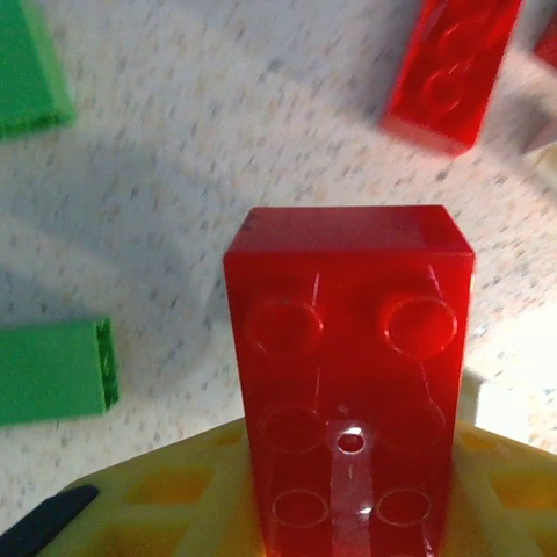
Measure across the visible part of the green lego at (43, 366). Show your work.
Physical size ≈ 3.1 cm
Edge pixels: (39, 324), (49, 420)
Apparent size = sqrt((49 - 39)^2 + (420 - 324)^2) = 97 px
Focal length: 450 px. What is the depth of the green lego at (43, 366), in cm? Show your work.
Distance from the camera = focal length * physical size / apparent size = 450 * 3.1 / 97 = 14.4 cm
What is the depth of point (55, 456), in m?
0.16
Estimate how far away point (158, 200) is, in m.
0.16
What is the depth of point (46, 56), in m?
0.15
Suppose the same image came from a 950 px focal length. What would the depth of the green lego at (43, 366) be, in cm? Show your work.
Distance from the camera = focal length * physical size / apparent size = 950 * 3.1 / 97 = 30.4 cm
